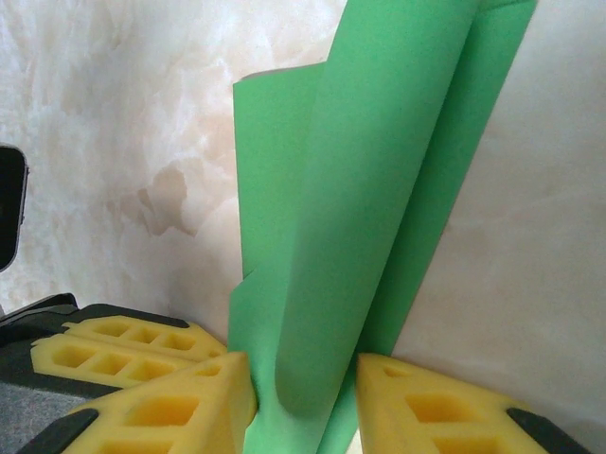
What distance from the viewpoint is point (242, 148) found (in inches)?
4.45

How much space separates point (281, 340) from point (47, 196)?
24.3cm

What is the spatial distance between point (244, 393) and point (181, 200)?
8.2 cm

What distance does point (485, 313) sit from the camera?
7.4cm

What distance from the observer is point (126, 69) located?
0.525ft

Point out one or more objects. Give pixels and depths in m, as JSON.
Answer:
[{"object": "pale marbled table", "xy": [114, 114], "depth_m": 0.173}, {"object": "folded green paper", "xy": [380, 189], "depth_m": 0.072}]

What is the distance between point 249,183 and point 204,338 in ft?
0.19

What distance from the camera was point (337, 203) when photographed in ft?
0.25

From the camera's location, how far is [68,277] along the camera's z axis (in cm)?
24.5

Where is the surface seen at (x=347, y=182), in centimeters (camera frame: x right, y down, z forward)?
(0.9, -1.0, 7.4)

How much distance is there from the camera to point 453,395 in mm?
70

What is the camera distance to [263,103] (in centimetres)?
10.6

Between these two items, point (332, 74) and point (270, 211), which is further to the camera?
point (270, 211)

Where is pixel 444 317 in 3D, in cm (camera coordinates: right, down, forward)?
(3.0, 1.8, 7.9)

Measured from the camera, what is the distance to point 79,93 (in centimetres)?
19.8

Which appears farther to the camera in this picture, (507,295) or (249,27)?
(249,27)

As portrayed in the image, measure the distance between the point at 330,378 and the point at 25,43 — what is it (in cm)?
30.0

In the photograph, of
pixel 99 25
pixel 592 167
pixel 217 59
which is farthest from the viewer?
pixel 99 25
